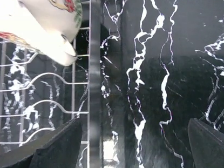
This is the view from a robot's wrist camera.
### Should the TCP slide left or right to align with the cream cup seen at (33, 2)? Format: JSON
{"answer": "left"}

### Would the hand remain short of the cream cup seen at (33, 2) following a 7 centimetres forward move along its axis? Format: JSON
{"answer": true}

